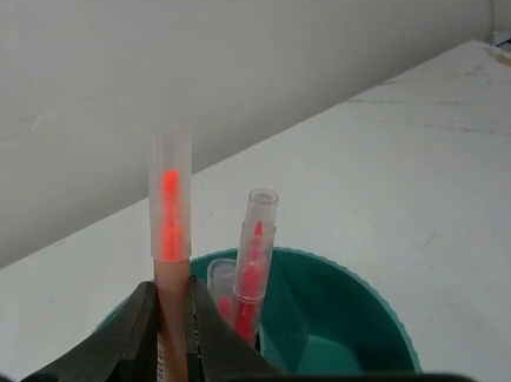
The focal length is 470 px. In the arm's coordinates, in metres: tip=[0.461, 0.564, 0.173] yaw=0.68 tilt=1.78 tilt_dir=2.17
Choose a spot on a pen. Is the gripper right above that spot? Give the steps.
Pen: at (172, 240)
Spot straight below the gripper: (174, 291)
Offset right in the image: about 0.008 m
Offset up in the image: about 0.000 m
Image right, in the arm's axes = (cos(yaw), sin(yaw)) = (cos(0.68), sin(0.68)) = (0.778, 0.629)
Image up, in the arm's axes = (-sin(yaw), cos(yaw)) = (-0.629, 0.778)
Move = offset right * image right + offset up * image up = 0.008 * (0.778, 0.629) + 0.000 * (-0.629, 0.778) = (0.006, 0.005) m
Target = tip + move = (0.461, 0.564) + (0.006, 0.005) = (0.467, 0.569) m
Distance to move = sqrt(0.006^2 + 0.005^2) = 0.008 m
Lined up (within 0.02 m)? 0.008 < 0.02, so yes
